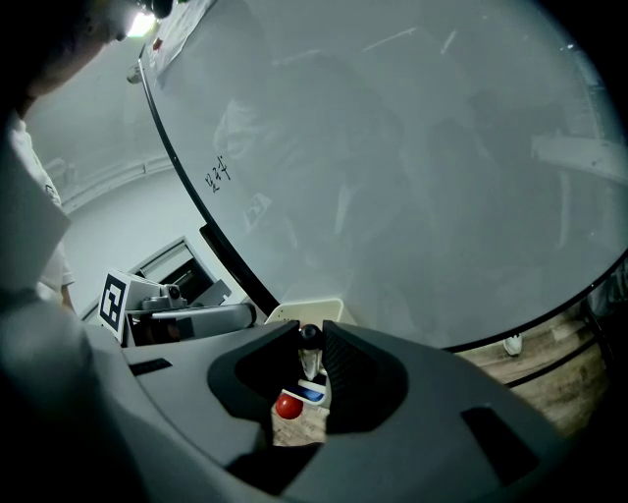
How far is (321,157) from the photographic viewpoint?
9.6 centimetres

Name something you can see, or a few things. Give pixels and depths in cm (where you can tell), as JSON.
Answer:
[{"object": "red-capped marker", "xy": [288, 404]}, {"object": "whiteboard", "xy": [412, 147], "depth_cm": 7.1}]

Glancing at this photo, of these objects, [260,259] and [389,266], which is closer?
[389,266]

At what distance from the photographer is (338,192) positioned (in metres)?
0.105

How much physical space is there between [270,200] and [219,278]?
2.253 m

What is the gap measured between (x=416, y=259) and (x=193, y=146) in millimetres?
269

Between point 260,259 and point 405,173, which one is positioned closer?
point 405,173

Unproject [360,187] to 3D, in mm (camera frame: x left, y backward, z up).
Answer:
(-33, -97, 44)

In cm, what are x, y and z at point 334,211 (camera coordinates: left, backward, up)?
(-1.6, -11.4, 3.0)

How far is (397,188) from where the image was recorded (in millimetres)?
87

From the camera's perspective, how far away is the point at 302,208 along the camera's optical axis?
123 millimetres

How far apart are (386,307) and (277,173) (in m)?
0.167

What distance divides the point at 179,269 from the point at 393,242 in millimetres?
2455

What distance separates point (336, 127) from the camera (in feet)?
0.266

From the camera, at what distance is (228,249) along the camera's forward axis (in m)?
0.198

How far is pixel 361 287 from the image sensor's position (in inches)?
5.59

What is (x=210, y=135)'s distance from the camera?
0.115 metres

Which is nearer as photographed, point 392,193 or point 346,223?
point 392,193
